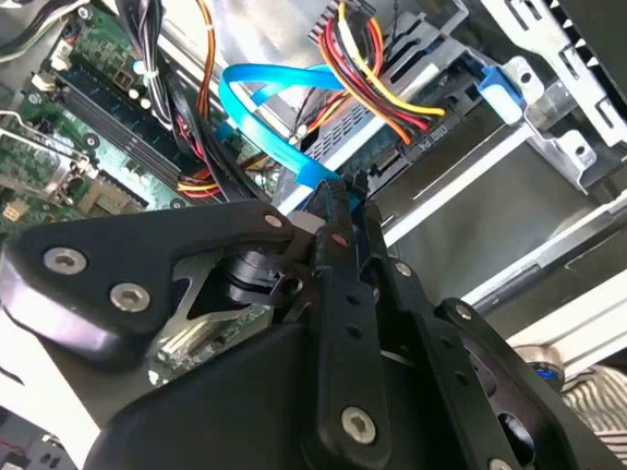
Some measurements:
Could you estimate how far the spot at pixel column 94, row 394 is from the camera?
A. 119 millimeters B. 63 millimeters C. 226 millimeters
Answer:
B
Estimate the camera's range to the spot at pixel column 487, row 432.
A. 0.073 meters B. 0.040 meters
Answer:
A
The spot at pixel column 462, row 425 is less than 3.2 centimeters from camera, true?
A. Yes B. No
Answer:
B
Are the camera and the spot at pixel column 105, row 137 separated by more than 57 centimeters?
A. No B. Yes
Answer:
A
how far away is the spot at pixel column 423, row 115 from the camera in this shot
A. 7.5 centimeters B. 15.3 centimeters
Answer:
B
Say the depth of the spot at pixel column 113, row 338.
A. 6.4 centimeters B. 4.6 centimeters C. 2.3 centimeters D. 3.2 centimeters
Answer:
A
